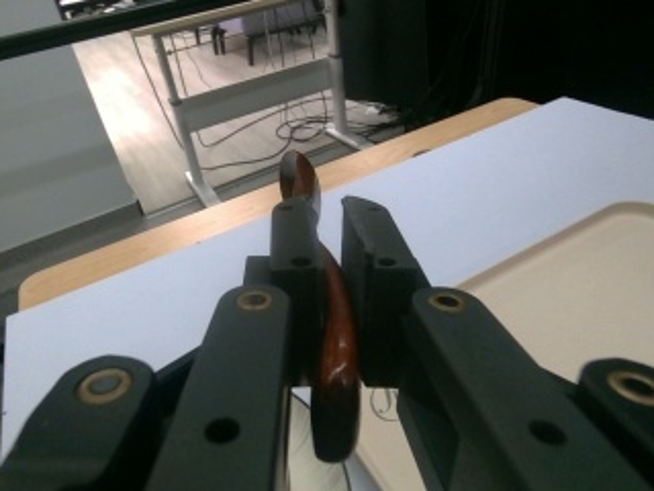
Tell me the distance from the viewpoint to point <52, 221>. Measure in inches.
65.3

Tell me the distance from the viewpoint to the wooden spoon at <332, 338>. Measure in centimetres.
8.7

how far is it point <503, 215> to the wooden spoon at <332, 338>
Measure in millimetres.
430

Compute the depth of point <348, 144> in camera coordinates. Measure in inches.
87.2

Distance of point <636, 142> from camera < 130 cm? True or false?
true

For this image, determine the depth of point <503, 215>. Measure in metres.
0.474

